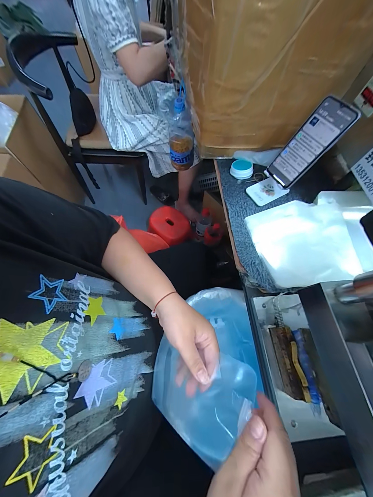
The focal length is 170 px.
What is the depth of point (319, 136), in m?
0.36
